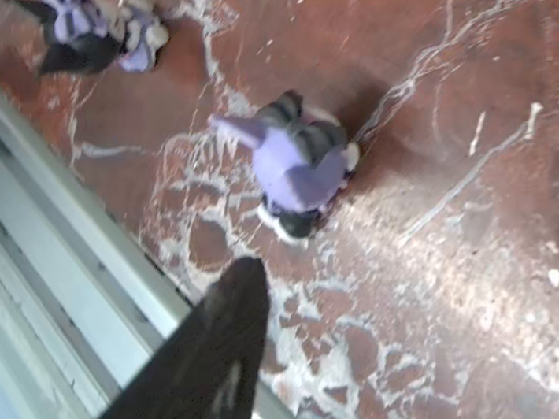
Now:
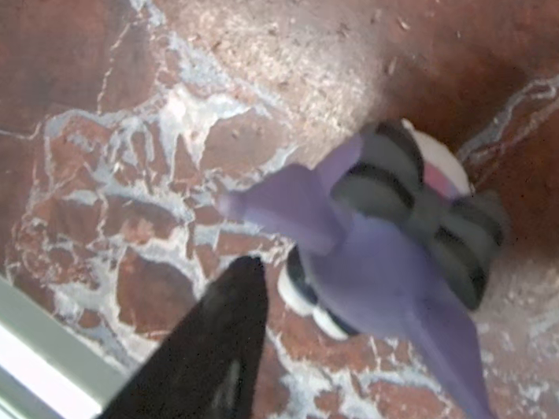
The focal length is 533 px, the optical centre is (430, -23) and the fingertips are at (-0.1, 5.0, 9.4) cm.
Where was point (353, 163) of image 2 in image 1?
[267, 103]
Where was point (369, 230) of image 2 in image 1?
[273, 135]
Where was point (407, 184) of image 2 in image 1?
[290, 112]
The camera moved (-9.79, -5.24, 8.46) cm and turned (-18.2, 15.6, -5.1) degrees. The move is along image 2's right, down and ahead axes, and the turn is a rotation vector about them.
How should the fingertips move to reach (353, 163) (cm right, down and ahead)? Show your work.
Same point in image 1: (267, 103)
Lens distortion: small
With the camera's turn undone = (267, 103) rotated by (18.2, -15.6, 5.1) degrees = (90, -88)
Parallax in x = 90 − 353 = -263 px
Pixels from centre = 90 − 430 = -340 px
Depth = (focal length × move right − pixels from centre × move ahead) ÷ parallax = (533 × (-9.79) − (-340) × 8.46) ÷ (-263) = (-5218.07 − (-2876.4)) ÷ (-263) = -2341.67 ÷ (-263) = 8.9 cm
Right of the camera ≈ -1.3 cm
Down from the camera ≈ 2.9 cm
Offset = (right, down, depth) − fingertips = (-1.3, 2.9, 8.9) − (-0.1, 5.0, 9.4) = (-1.2, -2.1, -0.5) cm
Between the fingers? no
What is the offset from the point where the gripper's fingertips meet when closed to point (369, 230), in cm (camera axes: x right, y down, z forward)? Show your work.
Same point in image 1: (273, 135)
Lens distortion: small
With the camera's turn undone = (273, 135) rotated by (18.2, -15.6, 5.1) degrees = (99, -53)
Parallax in y = -53 − 230 = -283 px
Pixels from centre = -53 − (-23) = -30 px
Depth = (focal length × move down − pixels from centre × move ahead) ÷ parallax = (533 × (-5.24) − (-30) × 8.46) ÷ (-283) = (-2792.92 − (-253.8)) ÷ (-283) = -2539.12 ÷ (-283) = 9.0 cm
Right of the camera ≈ -1.0 cm
Down from the camera ≈ 4.0 cm
Offset = (right, down, depth) − fingertips = (-1.0, 4.0, 9.0) − (-0.1, 5.0, 9.4) = (-0.9, -1.0, -0.4) cm
Between the fingers? maybe
